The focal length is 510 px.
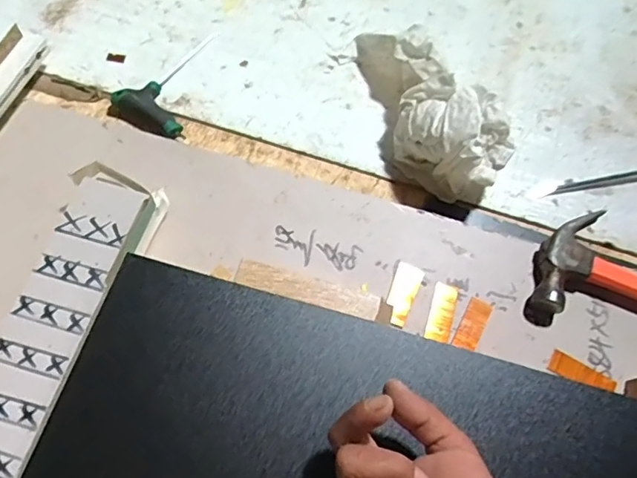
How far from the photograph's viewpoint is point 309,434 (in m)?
0.340

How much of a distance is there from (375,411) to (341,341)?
8.2 centimetres

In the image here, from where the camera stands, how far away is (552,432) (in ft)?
1.151

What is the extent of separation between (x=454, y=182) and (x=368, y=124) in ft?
0.347

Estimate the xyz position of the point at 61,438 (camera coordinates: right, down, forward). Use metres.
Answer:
(-0.170, 0.131, 0.339)

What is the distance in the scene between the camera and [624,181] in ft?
1.679

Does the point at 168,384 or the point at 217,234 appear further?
the point at 217,234

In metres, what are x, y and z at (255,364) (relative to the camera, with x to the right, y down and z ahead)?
(-0.044, 0.086, 0.354)

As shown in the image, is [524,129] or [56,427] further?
[524,129]

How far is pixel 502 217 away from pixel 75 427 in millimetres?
388

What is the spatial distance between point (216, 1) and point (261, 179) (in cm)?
22.7

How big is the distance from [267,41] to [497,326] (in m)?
0.358

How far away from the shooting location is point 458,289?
424 millimetres

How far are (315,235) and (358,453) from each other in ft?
0.639

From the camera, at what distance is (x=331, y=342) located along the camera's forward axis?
1.172 feet

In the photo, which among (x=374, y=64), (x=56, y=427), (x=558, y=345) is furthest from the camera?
(x=374, y=64)

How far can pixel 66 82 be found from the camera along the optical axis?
492 mm

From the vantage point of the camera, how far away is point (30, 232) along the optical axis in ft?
1.335

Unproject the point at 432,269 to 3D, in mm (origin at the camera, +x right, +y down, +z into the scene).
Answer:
(95, 26, 429)

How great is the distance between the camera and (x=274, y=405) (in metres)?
0.347

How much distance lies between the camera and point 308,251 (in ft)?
1.390

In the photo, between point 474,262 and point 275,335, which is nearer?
point 275,335

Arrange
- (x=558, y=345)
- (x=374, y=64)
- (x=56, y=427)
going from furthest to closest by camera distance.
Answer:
(x=374, y=64)
(x=558, y=345)
(x=56, y=427)
